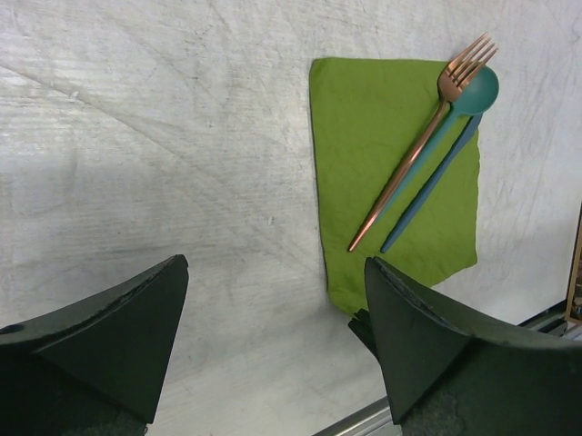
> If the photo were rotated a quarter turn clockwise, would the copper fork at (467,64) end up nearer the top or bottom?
Bottom
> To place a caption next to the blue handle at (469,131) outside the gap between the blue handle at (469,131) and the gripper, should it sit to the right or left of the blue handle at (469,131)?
Right
